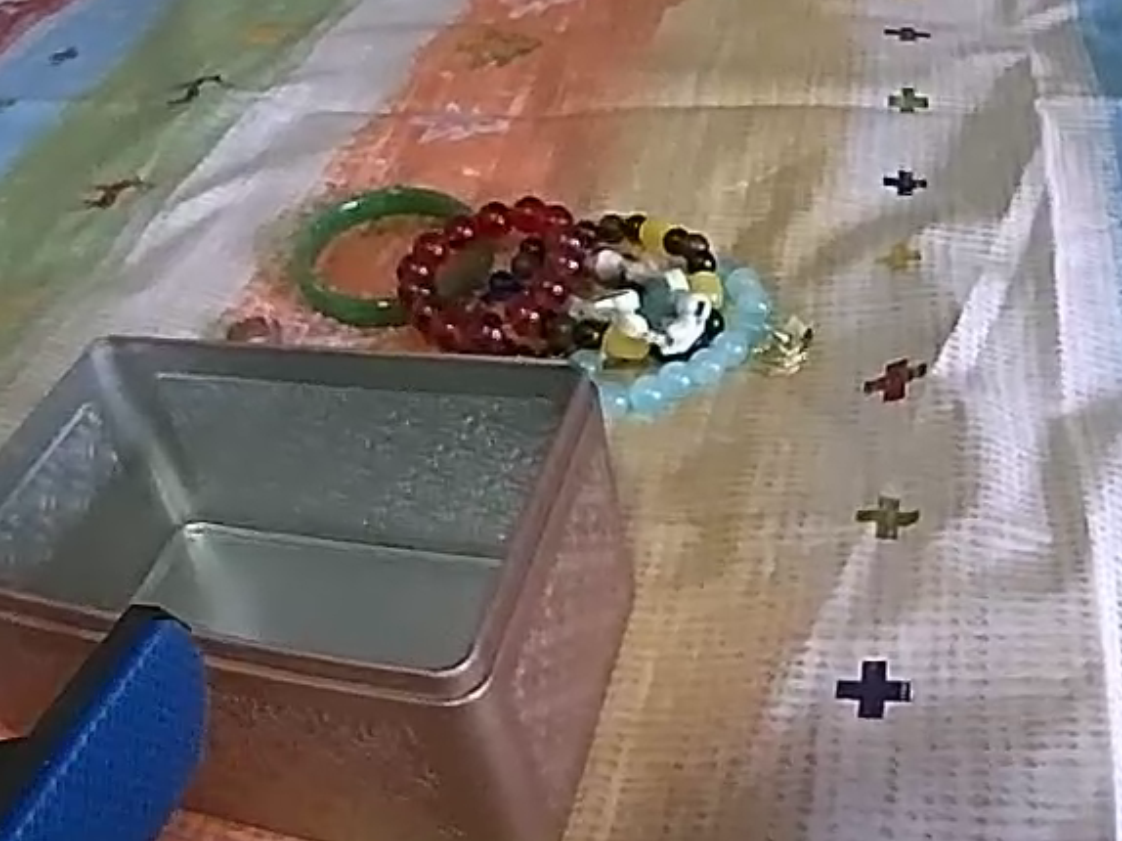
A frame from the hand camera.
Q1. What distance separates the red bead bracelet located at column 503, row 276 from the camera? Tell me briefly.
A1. Depth: 41.0 cm.

